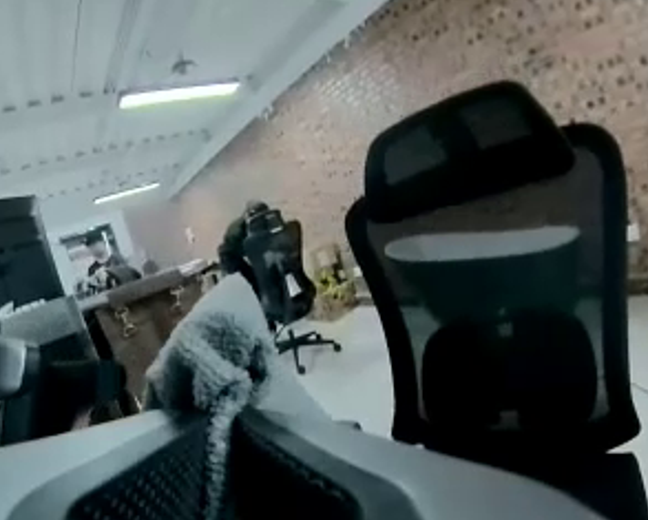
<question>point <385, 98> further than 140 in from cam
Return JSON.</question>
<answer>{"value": false}</answer>
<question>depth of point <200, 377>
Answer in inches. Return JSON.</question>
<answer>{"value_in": 3.8}</answer>
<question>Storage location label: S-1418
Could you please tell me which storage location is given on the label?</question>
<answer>The storage location given is S-1418.</answer>
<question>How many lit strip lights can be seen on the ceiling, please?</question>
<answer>Two strip lights</answer>
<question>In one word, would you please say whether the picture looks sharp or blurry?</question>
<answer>Blurry</answer>
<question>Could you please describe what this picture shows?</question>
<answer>It shows a tilted view of an office with black mesh-backed chairs, desks, a brick wall and a white ceiling with strip lights.</answer>
